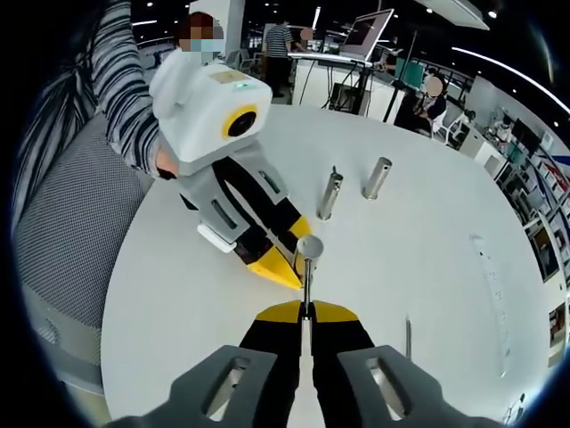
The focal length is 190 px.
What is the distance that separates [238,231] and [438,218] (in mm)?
325

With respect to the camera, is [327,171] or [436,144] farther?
[436,144]

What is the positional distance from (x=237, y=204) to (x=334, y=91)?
88.79 inches

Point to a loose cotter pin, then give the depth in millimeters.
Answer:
(408, 336), 147 millimeters

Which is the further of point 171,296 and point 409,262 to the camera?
point 409,262

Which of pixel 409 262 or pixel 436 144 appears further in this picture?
pixel 436 144

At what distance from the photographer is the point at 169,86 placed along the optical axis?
69 mm

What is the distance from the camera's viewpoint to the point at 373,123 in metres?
0.49

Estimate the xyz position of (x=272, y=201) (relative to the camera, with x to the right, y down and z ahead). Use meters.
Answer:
(-0.021, -0.015, 0.160)

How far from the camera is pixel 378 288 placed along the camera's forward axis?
0.602 feet

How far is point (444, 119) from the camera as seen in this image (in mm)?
1558

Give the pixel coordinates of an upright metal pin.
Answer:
[309, 248]

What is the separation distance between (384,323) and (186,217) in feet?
0.85

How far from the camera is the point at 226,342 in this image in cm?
13.4

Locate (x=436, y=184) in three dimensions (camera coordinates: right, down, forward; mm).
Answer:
(318, -79, 338)

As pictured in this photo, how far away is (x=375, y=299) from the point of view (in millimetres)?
175

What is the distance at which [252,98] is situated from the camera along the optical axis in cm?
9.3

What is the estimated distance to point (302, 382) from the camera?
0.12 m

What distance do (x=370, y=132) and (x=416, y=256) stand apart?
0.36 metres
